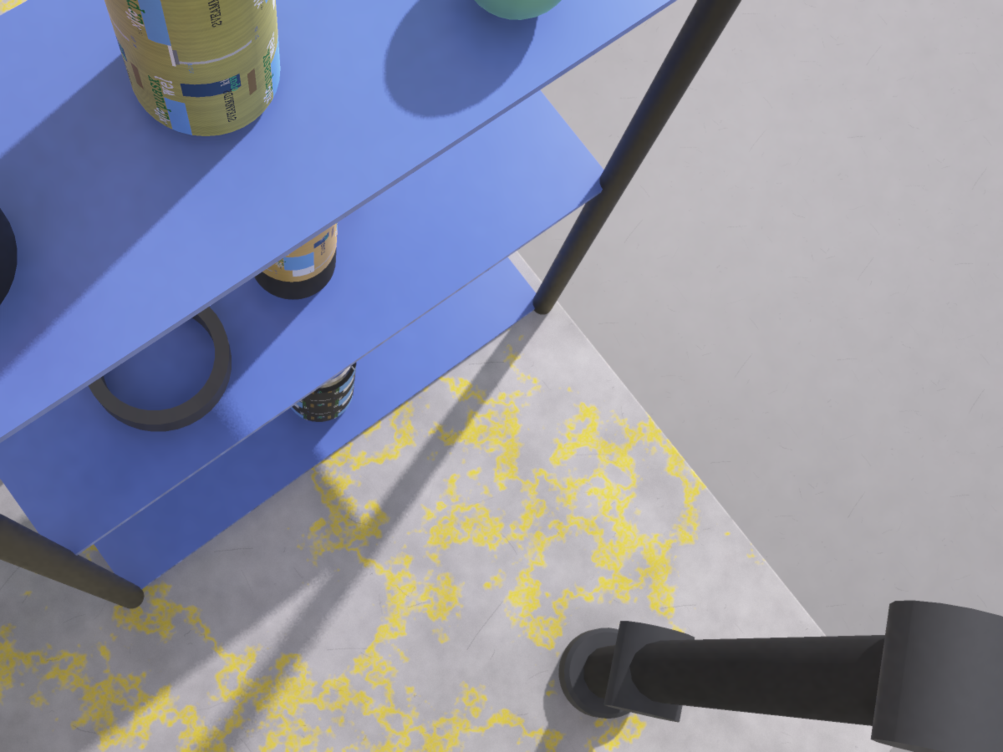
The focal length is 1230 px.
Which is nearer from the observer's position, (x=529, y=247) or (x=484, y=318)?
(x=484, y=318)

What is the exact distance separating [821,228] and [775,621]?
3.127 ft

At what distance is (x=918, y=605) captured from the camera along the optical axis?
0.574 m

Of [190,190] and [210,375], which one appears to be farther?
[210,375]

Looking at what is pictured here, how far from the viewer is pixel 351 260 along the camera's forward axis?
87.0cm

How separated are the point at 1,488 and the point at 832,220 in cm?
135.3

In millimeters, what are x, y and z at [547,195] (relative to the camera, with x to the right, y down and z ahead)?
(34, -132, 903)

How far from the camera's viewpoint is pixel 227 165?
1.826 ft

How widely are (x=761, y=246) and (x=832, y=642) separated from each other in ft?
4.383

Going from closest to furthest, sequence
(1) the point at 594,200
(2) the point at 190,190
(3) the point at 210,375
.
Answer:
(2) the point at 190,190
(3) the point at 210,375
(1) the point at 594,200

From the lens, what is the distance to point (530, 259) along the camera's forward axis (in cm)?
187.5

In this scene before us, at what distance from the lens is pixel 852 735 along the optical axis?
1150 millimetres

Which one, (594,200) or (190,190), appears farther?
(594,200)

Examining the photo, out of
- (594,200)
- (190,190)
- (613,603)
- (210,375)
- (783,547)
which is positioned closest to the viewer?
(190,190)

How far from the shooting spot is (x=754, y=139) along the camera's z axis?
6.491 ft

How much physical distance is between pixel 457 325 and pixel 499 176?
11.92 inches

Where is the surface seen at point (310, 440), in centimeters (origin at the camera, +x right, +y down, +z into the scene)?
(-17.7, 6.0, 113.8)

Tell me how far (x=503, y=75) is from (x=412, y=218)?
30.6 centimetres

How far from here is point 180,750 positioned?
1.064 metres

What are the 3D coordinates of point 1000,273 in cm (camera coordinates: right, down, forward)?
(80.7, -16.5, 198.3)

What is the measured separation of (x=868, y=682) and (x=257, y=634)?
2.087 ft

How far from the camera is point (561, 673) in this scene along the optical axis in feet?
3.641

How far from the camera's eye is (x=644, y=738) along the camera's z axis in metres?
1.122
